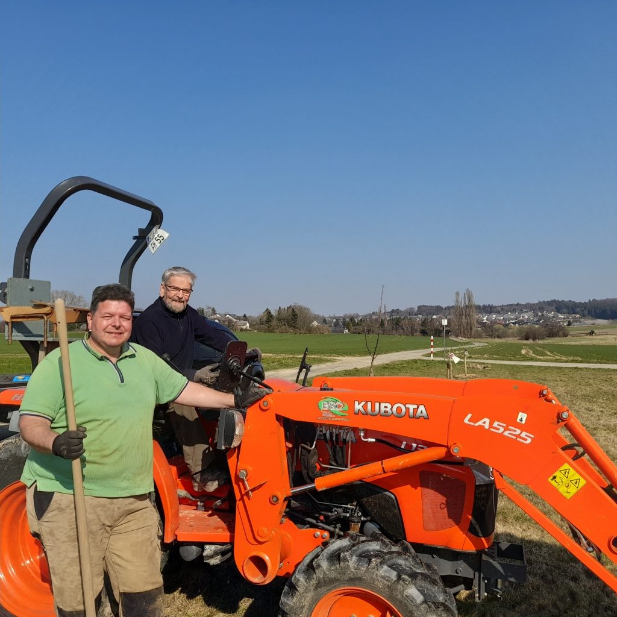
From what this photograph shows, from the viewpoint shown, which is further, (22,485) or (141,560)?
(22,485)

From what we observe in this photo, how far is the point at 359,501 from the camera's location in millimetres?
3031

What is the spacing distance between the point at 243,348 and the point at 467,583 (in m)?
1.83

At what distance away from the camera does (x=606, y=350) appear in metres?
40.7

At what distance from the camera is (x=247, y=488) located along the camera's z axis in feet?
9.52

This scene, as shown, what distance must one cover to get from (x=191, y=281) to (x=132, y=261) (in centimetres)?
134

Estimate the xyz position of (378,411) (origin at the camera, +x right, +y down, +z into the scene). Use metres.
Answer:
(0.37, 0.54, 2.76)

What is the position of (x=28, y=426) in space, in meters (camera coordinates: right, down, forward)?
(-1.21, 0.51, 2.27)

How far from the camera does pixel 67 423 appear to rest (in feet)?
7.62

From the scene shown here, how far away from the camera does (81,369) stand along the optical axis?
243 centimetres

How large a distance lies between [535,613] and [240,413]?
2.44 meters

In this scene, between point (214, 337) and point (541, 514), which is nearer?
point (541, 514)

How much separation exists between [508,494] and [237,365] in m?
1.49

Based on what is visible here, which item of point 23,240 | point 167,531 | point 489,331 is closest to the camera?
point 167,531

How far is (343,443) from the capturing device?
3186 mm

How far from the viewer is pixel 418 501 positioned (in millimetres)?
2922

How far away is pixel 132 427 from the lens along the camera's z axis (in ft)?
8.27

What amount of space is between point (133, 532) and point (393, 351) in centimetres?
3668

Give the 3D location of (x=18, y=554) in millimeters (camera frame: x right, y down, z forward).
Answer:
(-1852, 1567, 3352)

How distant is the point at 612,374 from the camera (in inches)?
835

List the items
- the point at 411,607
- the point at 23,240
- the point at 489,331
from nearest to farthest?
the point at 411,607
the point at 23,240
the point at 489,331

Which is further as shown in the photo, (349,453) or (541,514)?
(349,453)

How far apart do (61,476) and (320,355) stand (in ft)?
98.6
